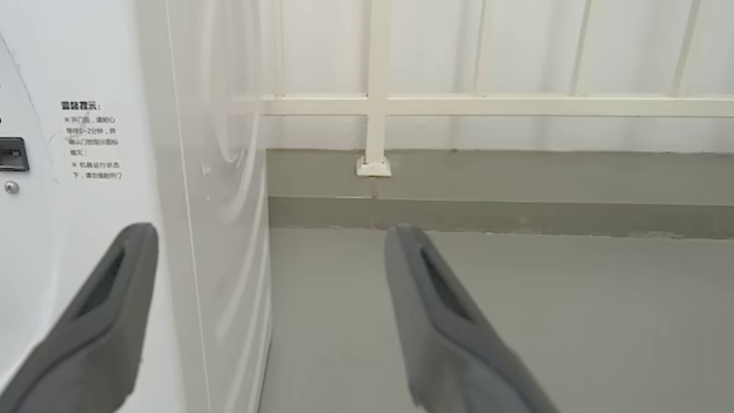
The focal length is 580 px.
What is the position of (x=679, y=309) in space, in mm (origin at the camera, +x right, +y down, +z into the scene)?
(506, 170, 1062)

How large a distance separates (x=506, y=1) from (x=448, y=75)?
199mm

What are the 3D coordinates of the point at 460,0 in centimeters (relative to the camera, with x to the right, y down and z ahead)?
(20.4, -46.3, 134.9)

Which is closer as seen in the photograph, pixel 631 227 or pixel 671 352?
pixel 671 352

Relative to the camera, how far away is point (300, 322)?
3.151 ft

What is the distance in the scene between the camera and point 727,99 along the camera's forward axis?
1332mm

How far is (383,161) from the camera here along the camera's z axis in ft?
4.390

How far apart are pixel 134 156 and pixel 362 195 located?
950mm

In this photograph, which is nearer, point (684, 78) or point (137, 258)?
point (137, 258)

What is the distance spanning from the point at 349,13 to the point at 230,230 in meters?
0.928

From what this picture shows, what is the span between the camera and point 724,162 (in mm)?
1466

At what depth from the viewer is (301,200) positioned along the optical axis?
1239mm

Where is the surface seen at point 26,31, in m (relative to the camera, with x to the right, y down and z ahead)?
(-0.177, -0.092, 0.273)

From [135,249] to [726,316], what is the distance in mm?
1149

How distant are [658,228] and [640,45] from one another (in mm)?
401

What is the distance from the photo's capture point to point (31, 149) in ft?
1.050

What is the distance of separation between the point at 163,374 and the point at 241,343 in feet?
0.767

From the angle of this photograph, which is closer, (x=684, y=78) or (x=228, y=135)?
(x=228, y=135)

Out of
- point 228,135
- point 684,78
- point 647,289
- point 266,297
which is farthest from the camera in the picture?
point 684,78

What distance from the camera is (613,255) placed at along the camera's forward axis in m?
1.217

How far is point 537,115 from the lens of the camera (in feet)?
4.442

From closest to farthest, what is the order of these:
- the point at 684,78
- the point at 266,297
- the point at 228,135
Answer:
the point at 228,135 < the point at 266,297 < the point at 684,78

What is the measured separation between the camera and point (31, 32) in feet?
0.896
